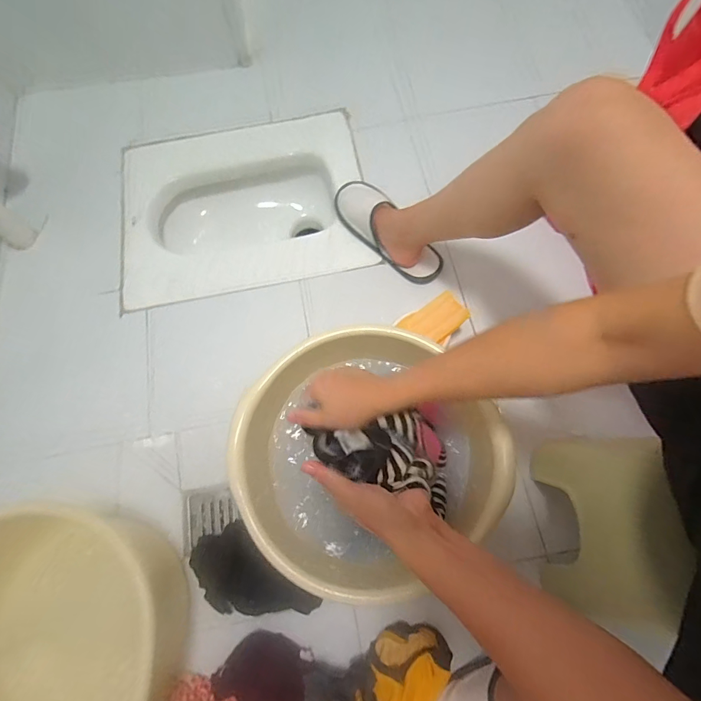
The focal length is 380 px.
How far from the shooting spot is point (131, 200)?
827 mm

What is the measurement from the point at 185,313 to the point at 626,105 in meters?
0.722

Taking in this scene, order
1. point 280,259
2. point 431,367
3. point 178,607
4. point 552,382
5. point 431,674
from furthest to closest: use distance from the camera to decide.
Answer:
point 280,259, point 178,607, point 431,674, point 431,367, point 552,382

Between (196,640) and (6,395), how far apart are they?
55.7 cm

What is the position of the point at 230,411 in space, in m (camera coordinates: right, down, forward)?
(-0.219, 0.111, 0.700)

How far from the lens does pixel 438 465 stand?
0.570 m

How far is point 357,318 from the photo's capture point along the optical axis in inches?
29.30

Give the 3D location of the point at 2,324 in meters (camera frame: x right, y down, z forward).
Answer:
(-0.687, -0.052, 0.755)

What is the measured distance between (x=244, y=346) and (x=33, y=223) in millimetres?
553

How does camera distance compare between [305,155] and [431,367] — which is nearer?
[431,367]

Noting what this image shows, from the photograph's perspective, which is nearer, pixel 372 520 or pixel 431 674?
pixel 372 520

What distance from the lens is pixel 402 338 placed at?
52.9 cm

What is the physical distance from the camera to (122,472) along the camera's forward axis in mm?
649

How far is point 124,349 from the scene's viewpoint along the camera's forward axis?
734mm

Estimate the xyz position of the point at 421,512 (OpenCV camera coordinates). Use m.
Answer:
(0.064, 0.147, 0.347)

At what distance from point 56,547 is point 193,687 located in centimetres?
28.9

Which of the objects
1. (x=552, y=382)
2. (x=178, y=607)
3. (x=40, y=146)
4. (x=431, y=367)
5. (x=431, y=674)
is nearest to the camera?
(x=552, y=382)

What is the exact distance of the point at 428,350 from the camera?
52.9 centimetres

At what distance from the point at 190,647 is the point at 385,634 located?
29.2 centimetres

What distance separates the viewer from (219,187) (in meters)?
0.906

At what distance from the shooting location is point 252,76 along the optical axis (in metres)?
1.008

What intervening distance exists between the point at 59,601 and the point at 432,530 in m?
0.593

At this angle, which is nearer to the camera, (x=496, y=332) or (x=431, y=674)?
(x=496, y=332)
